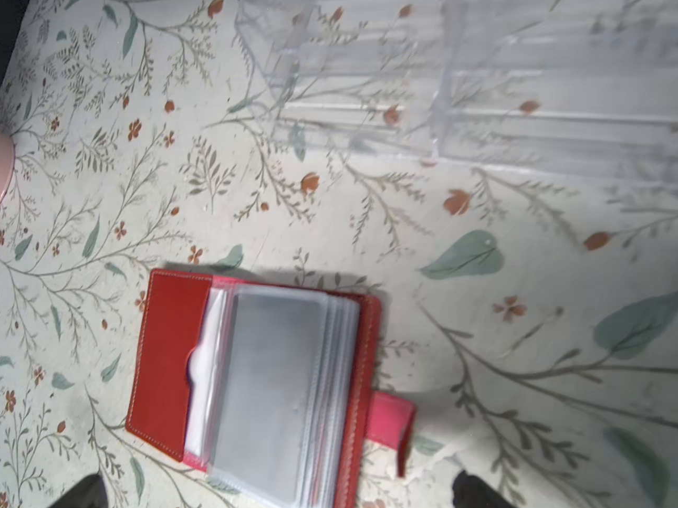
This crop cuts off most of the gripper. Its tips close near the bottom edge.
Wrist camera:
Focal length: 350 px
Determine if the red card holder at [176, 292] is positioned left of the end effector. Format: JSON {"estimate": true}
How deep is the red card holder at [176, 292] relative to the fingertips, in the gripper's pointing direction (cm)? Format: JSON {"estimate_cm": 14.0}
